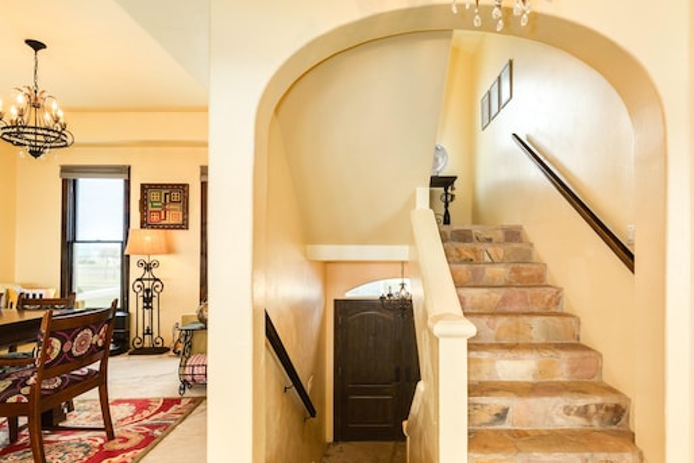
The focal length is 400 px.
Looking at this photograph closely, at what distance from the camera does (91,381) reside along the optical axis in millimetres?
2550

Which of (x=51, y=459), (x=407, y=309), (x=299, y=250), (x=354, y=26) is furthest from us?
(x=407, y=309)

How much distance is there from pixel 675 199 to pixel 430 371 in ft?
4.60

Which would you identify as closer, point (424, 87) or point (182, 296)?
point (424, 87)

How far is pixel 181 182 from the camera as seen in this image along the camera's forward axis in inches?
222

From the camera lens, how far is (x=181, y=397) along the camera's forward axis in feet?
11.5

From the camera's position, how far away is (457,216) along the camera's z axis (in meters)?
5.21

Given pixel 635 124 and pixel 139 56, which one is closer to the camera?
pixel 635 124

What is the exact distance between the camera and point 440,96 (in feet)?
8.51

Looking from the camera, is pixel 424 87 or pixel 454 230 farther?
pixel 454 230

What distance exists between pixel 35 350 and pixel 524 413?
8.30 feet

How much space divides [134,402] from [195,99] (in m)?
3.28

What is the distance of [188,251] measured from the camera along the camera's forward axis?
557cm

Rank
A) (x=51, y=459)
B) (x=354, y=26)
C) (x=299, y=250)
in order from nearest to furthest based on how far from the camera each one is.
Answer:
(x=354, y=26) < (x=51, y=459) < (x=299, y=250)

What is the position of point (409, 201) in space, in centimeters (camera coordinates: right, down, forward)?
(53, -24, 334)

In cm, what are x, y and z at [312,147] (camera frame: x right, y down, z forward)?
(-23, -58, 286)

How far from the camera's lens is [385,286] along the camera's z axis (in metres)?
5.03

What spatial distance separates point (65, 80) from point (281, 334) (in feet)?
12.0

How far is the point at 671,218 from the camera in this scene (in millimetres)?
1608

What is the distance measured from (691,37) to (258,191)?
1.97 m

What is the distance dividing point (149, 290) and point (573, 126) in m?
5.27

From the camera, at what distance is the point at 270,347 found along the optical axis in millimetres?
2354

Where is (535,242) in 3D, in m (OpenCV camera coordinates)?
(1.56, 0.09, 3.22)
